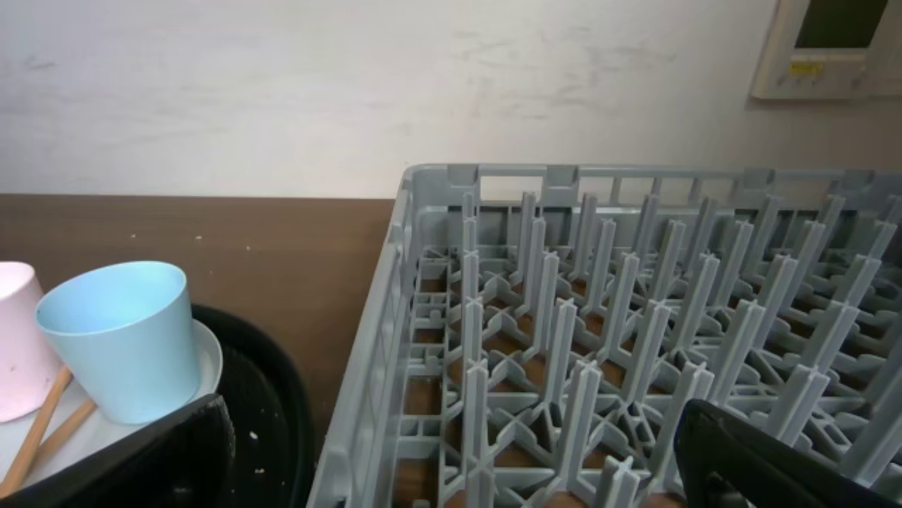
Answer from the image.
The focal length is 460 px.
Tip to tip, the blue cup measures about one hundred two millimetres.
